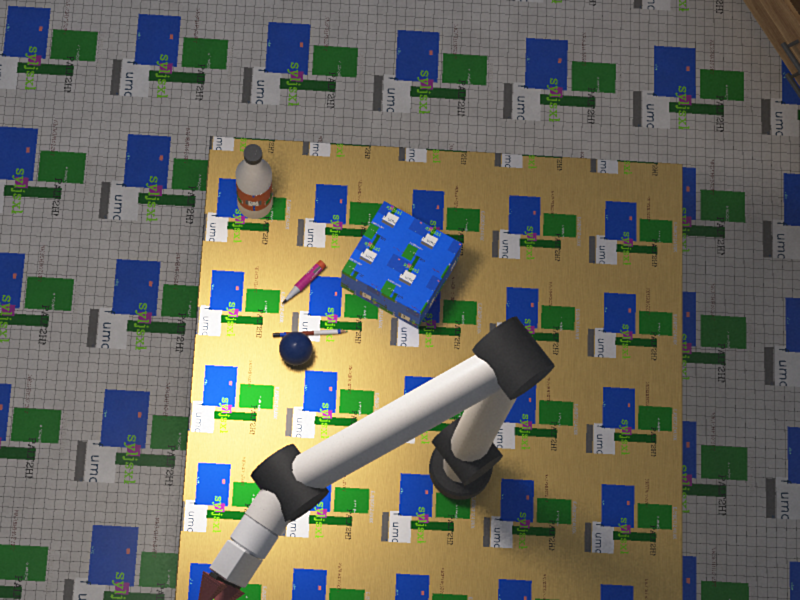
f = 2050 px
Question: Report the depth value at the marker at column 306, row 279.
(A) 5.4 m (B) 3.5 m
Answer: B

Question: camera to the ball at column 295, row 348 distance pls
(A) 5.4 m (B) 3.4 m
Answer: B

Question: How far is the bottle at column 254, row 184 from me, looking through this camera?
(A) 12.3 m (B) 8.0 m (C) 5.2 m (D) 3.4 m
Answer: D

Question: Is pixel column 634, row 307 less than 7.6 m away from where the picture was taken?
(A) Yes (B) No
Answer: A

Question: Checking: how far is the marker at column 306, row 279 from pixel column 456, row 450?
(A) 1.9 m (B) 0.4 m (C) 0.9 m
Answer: B

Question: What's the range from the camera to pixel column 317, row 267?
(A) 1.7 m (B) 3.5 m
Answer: B

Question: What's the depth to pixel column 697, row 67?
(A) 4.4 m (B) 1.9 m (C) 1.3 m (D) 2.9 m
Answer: A

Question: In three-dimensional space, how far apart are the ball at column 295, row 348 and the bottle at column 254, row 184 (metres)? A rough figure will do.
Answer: 0.3 m

